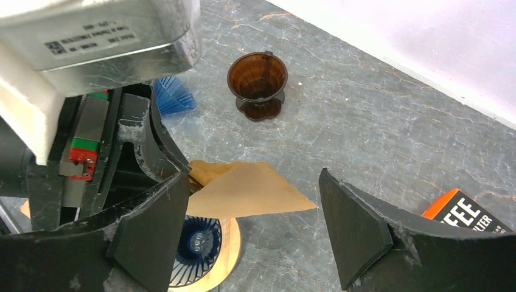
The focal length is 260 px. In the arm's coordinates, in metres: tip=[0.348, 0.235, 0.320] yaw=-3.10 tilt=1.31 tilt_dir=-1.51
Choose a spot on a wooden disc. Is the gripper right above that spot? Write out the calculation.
Wooden disc: at (230, 229)
Going straight down, the gripper lands at: (270, 235)
Gap right in the image ≈ -0.049 m
Gap up in the image ≈ -0.004 m
Image right, in the arm's axes = (cos(yaw), sin(yaw)) = (cos(-3.10), sin(-3.10)) = (-0.999, -0.042)
Image up, in the arm's axes = (-sin(yaw), cos(yaw)) = (0.042, -0.999)
Move = gap right * image right + gap up * image up = -0.049 * (-0.999, -0.042) + (-0.004) * (0.042, -0.999) = (0.049, 0.006) m
Target = tip + move = (0.348, 0.235) + (0.049, 0.006) = (0.397, 0.241) m
Distance to move = sqrt(0.049^2 + 0.006^2) = 0.049 m
Lined up (within 0.02 m)? 0.049 >= 0.02, so no
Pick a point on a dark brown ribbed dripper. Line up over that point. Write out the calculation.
Dark brown ribbed dripper: at (257, 74)
Going straight down, the gripper lands at: (270, 235)
Gap right in the image ≈ -0.017 m
Gap up in the image ≈ 0.289 m
Image right, in the arm's axes = (cos(yaw), sin(yaw)) = (cos(-3.10), sin(-3.10)) = (-0.999, -0.042)
Image up, in the arm's axes = (-sin(yaw), cos(yaw)) = (0.042, -0.999)
Move = gap right * image right + gap up * image up = -0.017 * (-0.999, -0.042) + 0.289 * (0.042, -0.999) = (0.029, -0.288) m
Target = tip + move = (0.348, 0.235) + (0.029, -0.288) = (0.377, -0.053) m
Distance to move = sqrt(0.029^2 + (-0.288)^2) = 0.289 m
Lined up before moving (within 0.02 m)? 0.289 >= 0.02, so no
